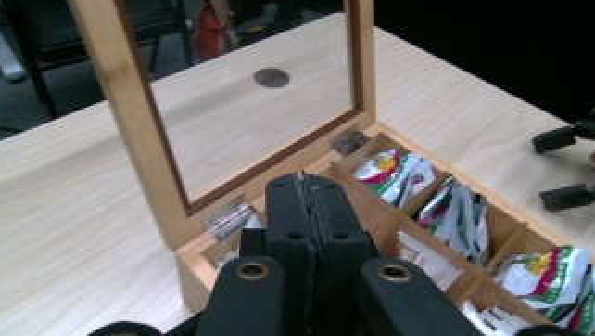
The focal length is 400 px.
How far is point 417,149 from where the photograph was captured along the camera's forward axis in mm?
368

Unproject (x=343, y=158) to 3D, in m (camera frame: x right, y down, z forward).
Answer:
(0.039, -0.008, 0.355)

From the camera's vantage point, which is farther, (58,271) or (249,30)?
(58,271)

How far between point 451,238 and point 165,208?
204 mm

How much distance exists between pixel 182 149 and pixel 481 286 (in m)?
0.22

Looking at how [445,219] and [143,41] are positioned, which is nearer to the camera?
[143,41]

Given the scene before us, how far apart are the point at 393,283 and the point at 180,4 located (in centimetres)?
21.5

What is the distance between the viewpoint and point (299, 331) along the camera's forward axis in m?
0.08

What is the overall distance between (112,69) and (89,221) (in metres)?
0.20

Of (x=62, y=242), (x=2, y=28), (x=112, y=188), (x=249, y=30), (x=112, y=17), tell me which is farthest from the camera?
(x=2, y=28)

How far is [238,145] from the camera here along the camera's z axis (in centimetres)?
29.1

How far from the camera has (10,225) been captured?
1.131 feet

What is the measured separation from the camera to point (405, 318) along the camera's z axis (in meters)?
0.06

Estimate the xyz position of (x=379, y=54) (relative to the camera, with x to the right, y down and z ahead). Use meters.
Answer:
(0.122, -0.171, 0.632)

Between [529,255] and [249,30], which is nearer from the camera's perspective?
[249,30]

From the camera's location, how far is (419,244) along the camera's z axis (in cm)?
29.6

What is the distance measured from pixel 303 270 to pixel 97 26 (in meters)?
0.18

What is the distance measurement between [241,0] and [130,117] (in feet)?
0.35

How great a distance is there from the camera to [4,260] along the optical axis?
32.0 centimetres

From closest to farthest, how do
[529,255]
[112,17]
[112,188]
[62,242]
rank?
[112,17] → [529,255] → [62,242] → [112,188]

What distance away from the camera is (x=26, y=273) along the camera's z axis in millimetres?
315

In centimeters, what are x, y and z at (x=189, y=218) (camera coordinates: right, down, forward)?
(-7.3, 3.4, 26.8)

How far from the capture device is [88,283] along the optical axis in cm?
31.6
